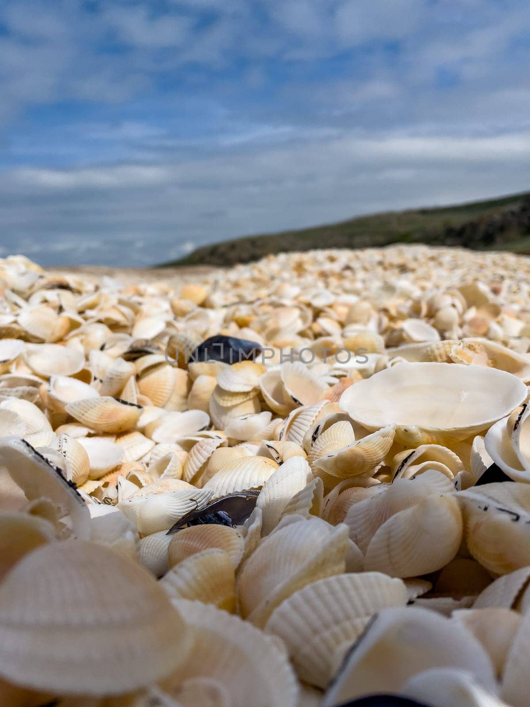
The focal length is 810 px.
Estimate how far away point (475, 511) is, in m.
0.180
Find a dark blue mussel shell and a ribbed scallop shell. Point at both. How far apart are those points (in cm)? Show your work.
Dark blue mussel shell: pixel (221, 511), depth: about 22.2 cm
Ribbed scallop shell: pixel (330, 618), depth: about 15.4 cm
Difference in the image plane: about 2.5 cm
Depth difference = 22.2 - 15.4 = 6.8 cm
Straight-line distance = sqrt(difference in the image plane^2 + depth difference^2) = sqrt(2.5^2 + 6.8^2) = 7.2 cm
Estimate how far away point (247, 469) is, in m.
0.243
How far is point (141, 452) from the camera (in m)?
0.297
